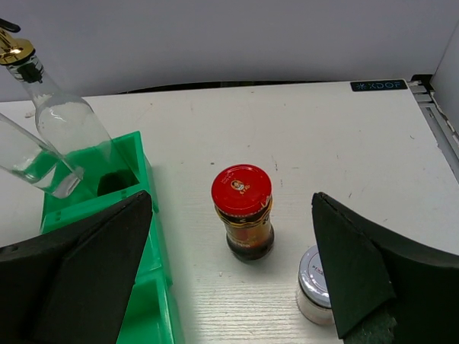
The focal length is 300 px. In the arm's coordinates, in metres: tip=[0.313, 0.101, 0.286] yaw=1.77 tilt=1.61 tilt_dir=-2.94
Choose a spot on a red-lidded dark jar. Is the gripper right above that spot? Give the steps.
Red-lidded dark jar: at (242, 207)
Where the gripper would land: (266, 330)
Gap right in the image ≈ -0.013 m
Gap up in the image ≈ 0.086 m
Image right, in the arm's axes = (cos(yaw), sin(yaw)) = (cos(1.77), sin(1.77)) = (-0.198, 0.980)
Image up, in the arm's axes = (-sin(yaw), cos(yaw)) = (-0.980, -0.198)
Move = gap right * image right + gap up * image up = -0.013 * (-0.198, 0.980) + 0.086 * (-0.980, -0.198) = (-0.082, -0.030) m
New position = tip + move = (0.313, 0.101) + (-0.082, -0.030) = (0.231, 0.071) m
Length of the move = sqrt((-0.082)^2 + (-0.030)^2) = 0.087 m
Lined up (within 0.02 m)? 0.087 >= 0.02, so no
